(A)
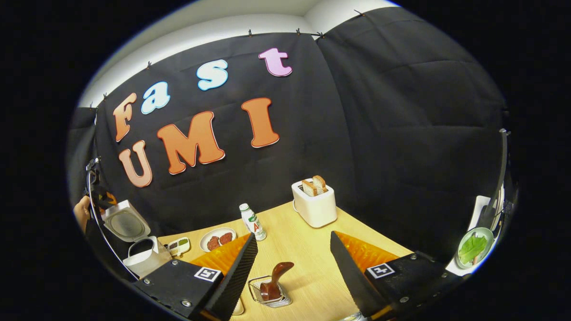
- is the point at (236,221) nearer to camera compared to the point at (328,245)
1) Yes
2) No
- 2
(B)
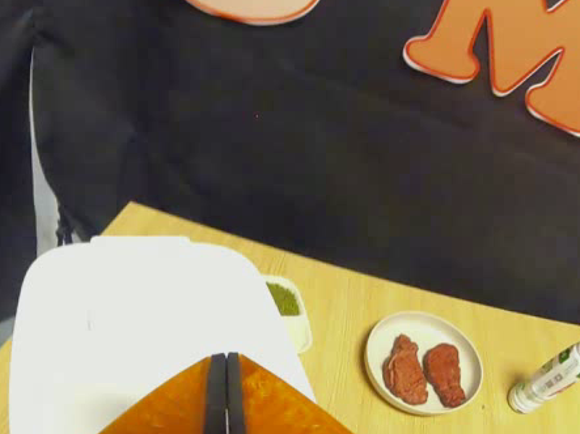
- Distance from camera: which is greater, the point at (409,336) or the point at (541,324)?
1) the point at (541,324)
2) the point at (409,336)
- 1
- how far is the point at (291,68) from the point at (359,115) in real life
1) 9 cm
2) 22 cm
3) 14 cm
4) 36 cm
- 3
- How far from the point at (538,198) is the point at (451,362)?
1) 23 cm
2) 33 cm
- 2
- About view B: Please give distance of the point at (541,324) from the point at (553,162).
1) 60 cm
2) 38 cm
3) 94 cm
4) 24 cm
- 2
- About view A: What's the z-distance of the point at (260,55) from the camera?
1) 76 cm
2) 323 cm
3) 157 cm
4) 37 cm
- 1
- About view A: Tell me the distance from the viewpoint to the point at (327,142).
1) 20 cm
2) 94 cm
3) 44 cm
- 2
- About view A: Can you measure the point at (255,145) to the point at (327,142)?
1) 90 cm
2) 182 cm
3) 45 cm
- 3
